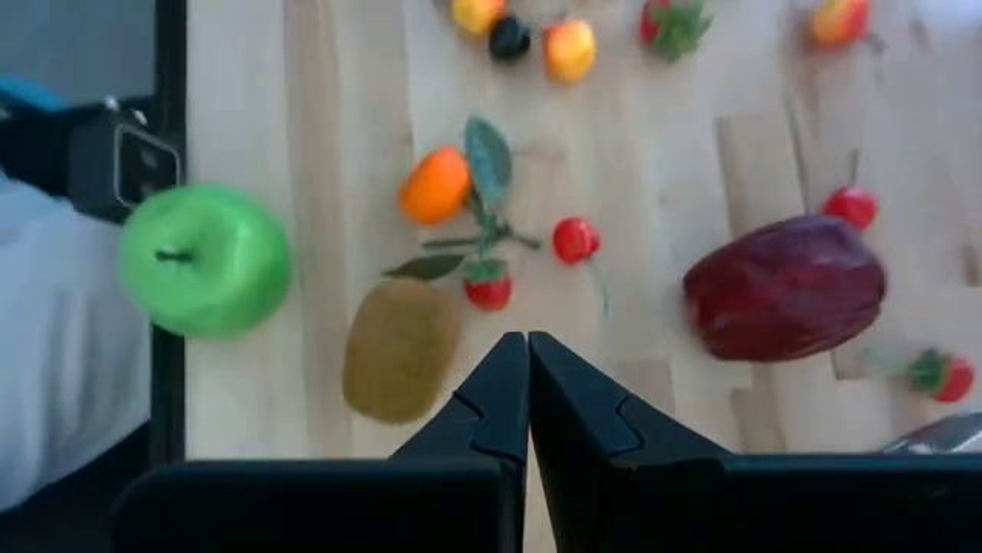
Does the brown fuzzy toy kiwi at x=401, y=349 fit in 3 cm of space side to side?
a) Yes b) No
b
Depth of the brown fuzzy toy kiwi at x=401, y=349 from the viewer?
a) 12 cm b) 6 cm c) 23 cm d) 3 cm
c
